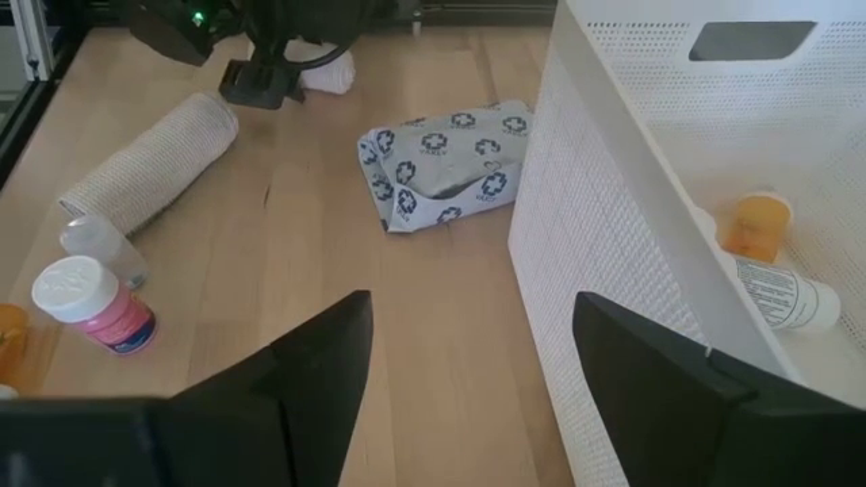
Question: Where should a robot be, right or left of the white bottle @ <788, 300>, to pull it away from the side edge of the picture it's nearest?
Answer: left

Question: Suppose the lens faces south horizontally: is the orange bottle @ <755, 223> more to the west or east of the image centre?
Answer: west

